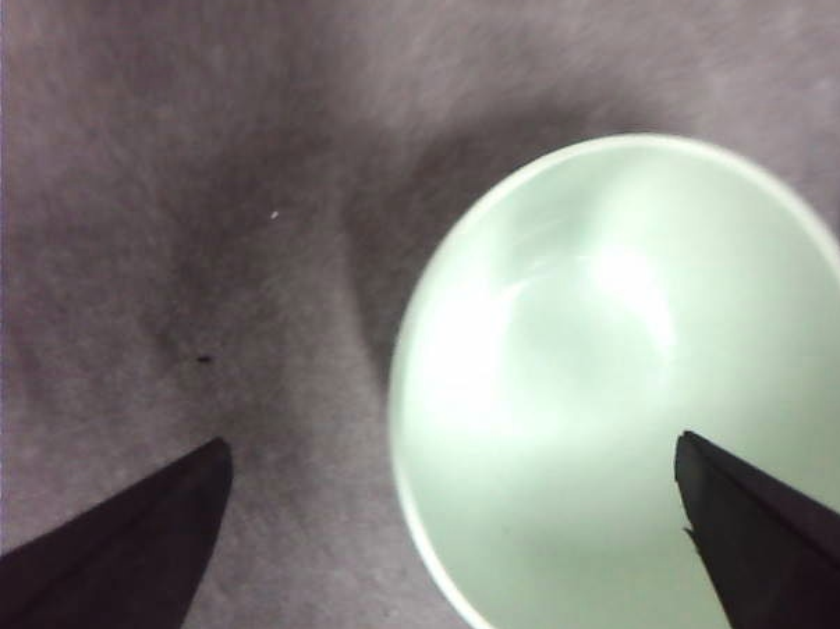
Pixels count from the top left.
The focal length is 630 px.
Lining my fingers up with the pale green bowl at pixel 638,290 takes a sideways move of 6 cm right.
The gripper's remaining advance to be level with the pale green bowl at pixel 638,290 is 10 cm.
